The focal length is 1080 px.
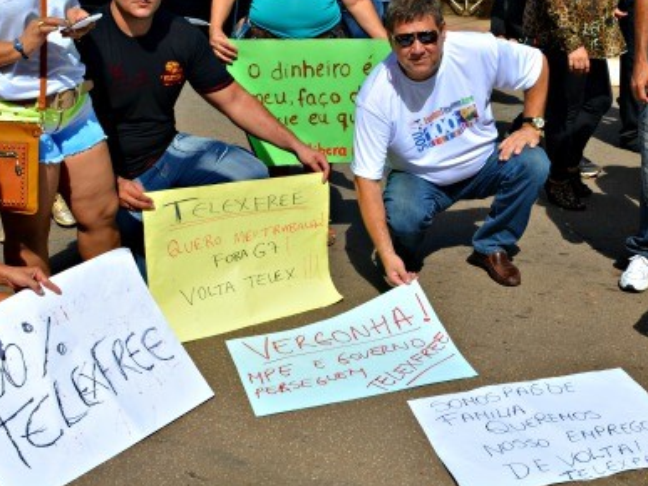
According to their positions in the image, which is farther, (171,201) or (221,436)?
(171,201)

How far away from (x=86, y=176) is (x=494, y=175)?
5.65ft

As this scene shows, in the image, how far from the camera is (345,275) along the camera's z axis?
15.6 ft

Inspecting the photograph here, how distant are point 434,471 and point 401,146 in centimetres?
164

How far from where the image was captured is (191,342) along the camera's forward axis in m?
4.12

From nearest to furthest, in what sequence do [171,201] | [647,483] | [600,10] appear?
[647,483] → [171,201] → [600,10]

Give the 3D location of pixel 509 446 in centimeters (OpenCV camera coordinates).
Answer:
(55, 61, 320)

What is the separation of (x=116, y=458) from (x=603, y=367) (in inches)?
66.9

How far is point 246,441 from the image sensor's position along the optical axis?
134 inches

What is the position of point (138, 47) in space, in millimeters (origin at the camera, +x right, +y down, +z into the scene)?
(-733, -770, 4297)

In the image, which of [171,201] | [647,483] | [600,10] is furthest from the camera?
[600,10]

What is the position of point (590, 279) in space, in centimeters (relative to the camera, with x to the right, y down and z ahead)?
(116, 16, 466)

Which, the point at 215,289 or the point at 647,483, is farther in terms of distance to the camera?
the point at 215,289

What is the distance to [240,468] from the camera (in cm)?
326

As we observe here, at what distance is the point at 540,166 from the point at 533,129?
0.18 m

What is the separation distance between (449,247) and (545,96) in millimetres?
890

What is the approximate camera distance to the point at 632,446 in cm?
319

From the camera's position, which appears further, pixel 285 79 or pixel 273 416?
pixel 285 79

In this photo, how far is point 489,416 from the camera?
3.38 metres

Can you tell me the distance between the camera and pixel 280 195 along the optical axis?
4.33 metres

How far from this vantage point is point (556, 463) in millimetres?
3112

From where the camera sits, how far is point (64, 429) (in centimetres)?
329

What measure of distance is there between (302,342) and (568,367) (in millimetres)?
964
